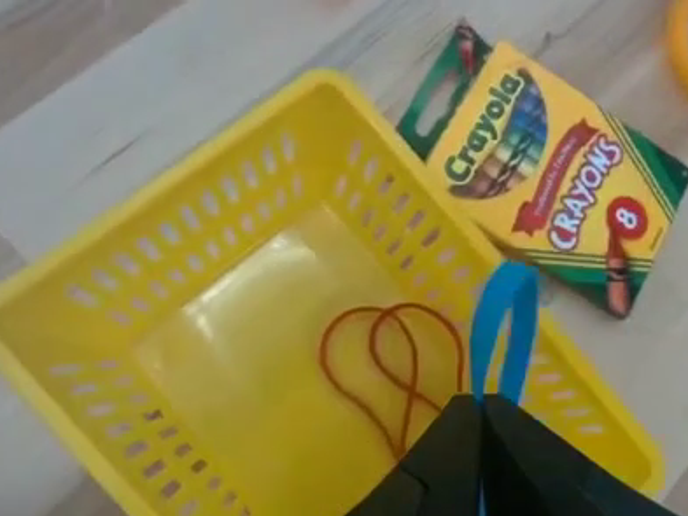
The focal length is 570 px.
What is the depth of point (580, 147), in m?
0.222
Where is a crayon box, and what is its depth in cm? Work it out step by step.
Location: (561, 181)
Edge pixels: (418, 89), (659, 249)
Size in the image = sqrt((659 - 418)^2 + (249 - 89)^2) = 289 px
Physical size: about 11.3 cm
Distance = focal length * physical size / size in the image = 570 * 11.3 / 289 = 22.3 cm
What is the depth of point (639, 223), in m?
0.224
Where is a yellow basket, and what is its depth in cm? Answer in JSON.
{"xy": [153, 329], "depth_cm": 18.3}
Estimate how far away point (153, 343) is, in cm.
18.4
